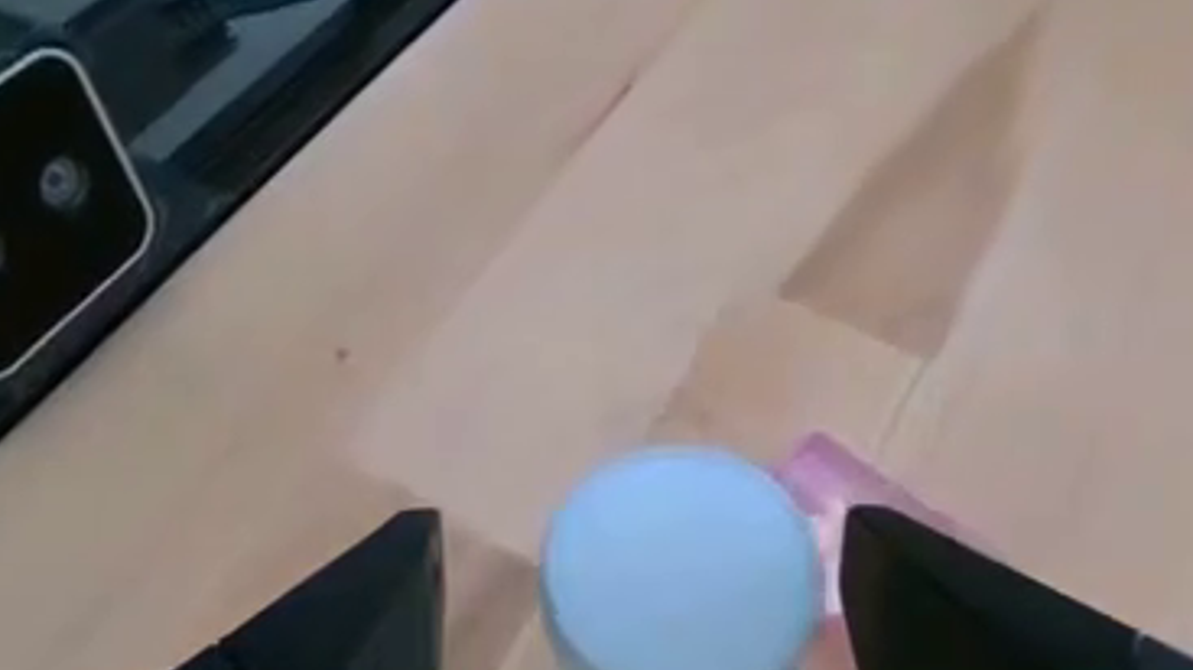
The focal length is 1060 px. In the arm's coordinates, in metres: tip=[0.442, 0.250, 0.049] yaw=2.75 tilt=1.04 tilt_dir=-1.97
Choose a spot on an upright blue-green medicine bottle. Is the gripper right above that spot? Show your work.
Upright blue-green medicine bottle: pixel (677, 635)
Going straight down, the gripper lands at: (662, 547)
Error right in the picture ~ 0.000 m
Error up in the picture ~ -0.014 m
Picture right, in the arm's axes = (cos(yaw), sin(yaw)) = (cos(2.75), sin(2.75)) = (-0.924, 0.382)
Picture up, in the arm's axes = (-sin(yaw), cos(yaw)) = (-0.382, -0.924)
Move = error right * picture right + error up * picture up = 0.000 * (-0.924, 0.382) + (-0.014) * (-0.382, -0.924) = (0.005, 0.013) m
New position = tip + move = (0.442, 0.250) + (0.005, 0.013) = (0.447, 0.263) m
Length of the move = sqrt(0.005**2 + 0.013**2) = 0.014 m
Lined up (within 0.02 m)? 0.014 < 0.02, so yes
